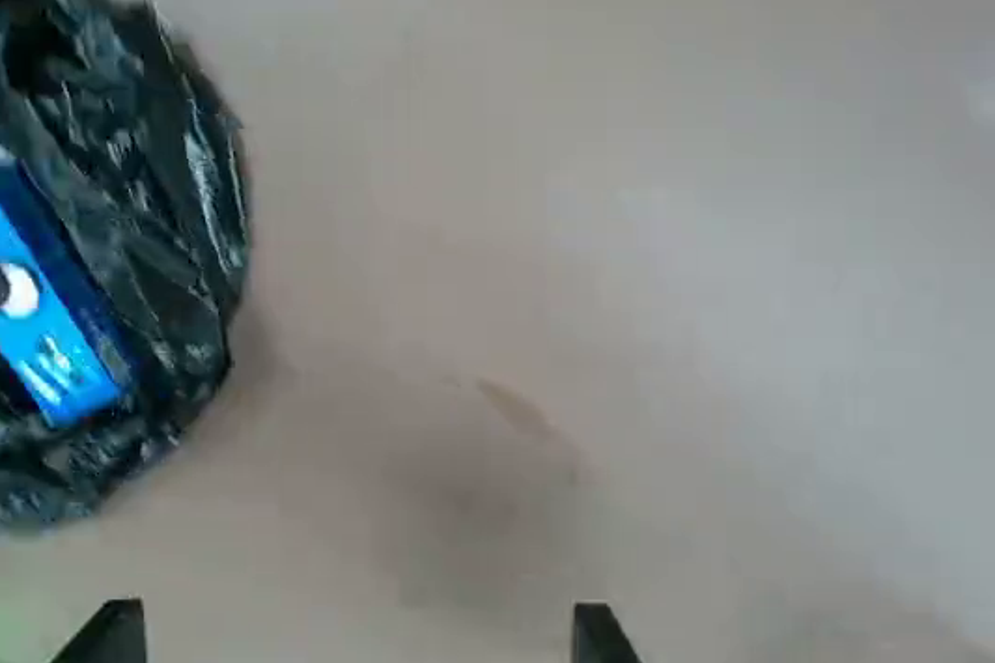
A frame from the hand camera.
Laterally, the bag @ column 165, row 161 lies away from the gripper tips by 14.1 centimeters to the left.
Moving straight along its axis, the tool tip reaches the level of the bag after 30.3 centimeters.
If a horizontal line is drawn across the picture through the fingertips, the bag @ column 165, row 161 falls above it.
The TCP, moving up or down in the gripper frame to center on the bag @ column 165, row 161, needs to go 14.5 centimeters up.
